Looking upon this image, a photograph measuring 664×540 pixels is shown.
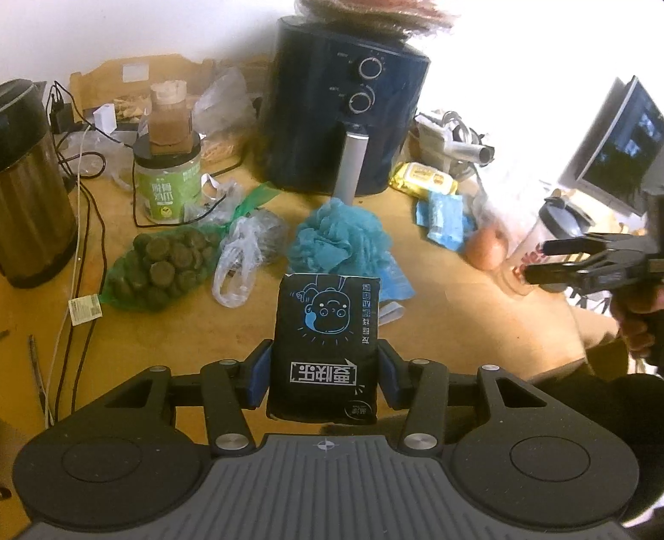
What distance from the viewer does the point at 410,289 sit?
43.9 centimetres

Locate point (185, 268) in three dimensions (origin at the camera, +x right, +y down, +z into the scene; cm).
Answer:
(-17.3, -0.2, 34.9)

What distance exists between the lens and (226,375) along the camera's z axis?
0.300ft

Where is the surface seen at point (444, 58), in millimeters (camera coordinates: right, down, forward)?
(314, -584, 698)

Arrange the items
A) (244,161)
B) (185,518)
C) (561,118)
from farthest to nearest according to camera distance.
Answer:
(561,118) → (244,161) → (185,518)

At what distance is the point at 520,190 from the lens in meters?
0.572

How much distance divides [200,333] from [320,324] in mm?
252

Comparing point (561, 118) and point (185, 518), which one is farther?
point (561, 118)

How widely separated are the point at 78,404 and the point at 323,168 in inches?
18.64

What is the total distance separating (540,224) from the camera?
41.5cm

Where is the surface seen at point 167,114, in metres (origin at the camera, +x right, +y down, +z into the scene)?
(-0.201, -0.192, 0.320)

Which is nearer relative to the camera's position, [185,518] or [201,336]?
[185,518]

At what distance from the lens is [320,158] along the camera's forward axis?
471mm

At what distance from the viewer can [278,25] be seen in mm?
372

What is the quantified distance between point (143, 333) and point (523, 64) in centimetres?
114.5

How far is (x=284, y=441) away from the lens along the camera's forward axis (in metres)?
0.060

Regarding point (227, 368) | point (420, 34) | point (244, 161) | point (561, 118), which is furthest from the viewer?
point (561, 118)

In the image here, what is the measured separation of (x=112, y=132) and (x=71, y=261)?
29.8 cm

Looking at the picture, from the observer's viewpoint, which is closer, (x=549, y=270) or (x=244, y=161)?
(x=549, y=270)

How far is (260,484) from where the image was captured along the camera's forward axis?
0.047m

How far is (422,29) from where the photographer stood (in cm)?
32.2

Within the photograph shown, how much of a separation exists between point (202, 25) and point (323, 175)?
52.3cm

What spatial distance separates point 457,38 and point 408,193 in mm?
514
